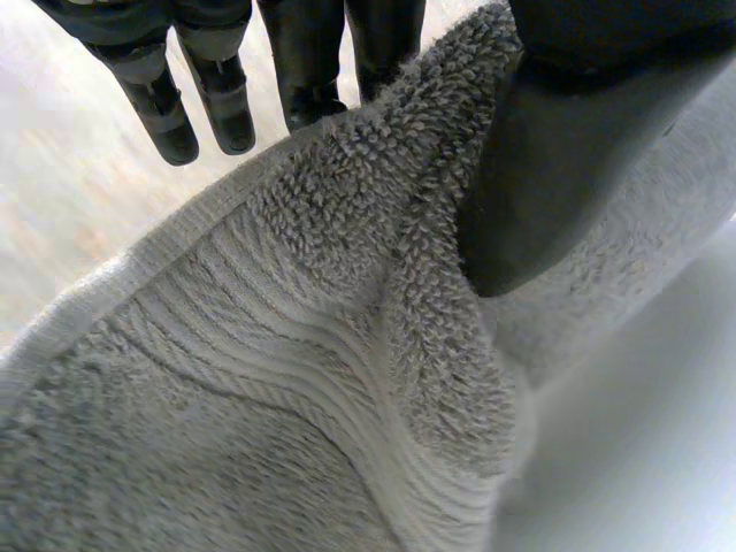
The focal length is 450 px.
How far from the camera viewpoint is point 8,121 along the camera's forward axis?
56.0cm

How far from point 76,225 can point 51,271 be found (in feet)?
0.213

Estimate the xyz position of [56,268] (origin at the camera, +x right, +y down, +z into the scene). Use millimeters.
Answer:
(-391, -14, 560)

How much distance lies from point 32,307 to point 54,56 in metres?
0.329

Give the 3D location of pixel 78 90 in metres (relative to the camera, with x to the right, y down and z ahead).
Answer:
(-0.384, -0.251, 0.592)

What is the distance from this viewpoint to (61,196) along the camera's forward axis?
1.875 ft

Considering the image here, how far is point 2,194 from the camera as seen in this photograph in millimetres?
549

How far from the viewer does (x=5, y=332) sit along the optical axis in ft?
1.752

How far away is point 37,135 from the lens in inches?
22.41

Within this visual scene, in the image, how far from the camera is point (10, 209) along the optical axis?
1.805 ft

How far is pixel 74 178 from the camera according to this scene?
1.899 feet

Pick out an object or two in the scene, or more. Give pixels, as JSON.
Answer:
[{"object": "towel", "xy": [300, 380]}]

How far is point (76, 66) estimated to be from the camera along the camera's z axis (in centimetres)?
59.2

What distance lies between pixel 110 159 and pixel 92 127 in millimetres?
48
